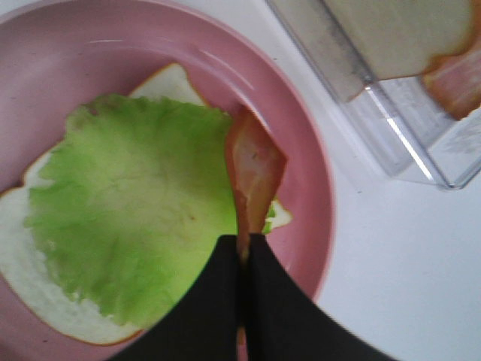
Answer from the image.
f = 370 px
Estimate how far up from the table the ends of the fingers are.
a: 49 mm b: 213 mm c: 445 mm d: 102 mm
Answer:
d
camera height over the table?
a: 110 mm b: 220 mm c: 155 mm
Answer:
b
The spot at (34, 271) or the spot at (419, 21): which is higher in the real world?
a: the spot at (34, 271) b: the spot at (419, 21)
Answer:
b
